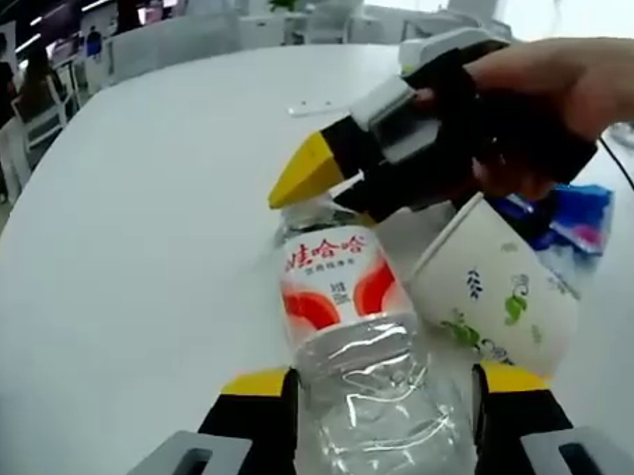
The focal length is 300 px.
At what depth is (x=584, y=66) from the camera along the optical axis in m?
0.084

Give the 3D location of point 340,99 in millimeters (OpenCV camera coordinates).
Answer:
(28, -204, 406)

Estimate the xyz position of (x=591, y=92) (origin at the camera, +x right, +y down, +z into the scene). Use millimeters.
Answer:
(131, -76, 86)

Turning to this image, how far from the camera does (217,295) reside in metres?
0.173

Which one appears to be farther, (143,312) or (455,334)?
(143,312)

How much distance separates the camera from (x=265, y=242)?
20.3 cm

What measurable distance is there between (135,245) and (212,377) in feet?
0.420

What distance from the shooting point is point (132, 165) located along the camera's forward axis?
288 millimetres

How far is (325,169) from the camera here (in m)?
0.146

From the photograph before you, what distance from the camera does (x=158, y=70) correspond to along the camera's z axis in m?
0.672

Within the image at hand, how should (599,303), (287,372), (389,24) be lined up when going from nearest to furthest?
(287,372) < (599,303) < (389,24)

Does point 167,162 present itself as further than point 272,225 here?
Yes

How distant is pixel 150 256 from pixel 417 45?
243mm

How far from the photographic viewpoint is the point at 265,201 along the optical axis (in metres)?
0.234

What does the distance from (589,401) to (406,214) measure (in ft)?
0.641

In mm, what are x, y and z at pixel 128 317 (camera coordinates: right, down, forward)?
(-125, 49, 159)

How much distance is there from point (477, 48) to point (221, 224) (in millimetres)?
212

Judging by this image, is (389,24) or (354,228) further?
(389,24)

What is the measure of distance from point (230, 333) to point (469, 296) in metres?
0.125

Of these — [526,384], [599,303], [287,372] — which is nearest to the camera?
[526,384]

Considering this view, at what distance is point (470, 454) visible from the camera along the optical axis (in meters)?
0.100

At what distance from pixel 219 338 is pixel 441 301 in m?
0.118

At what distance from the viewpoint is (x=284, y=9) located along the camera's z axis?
8.536 feet
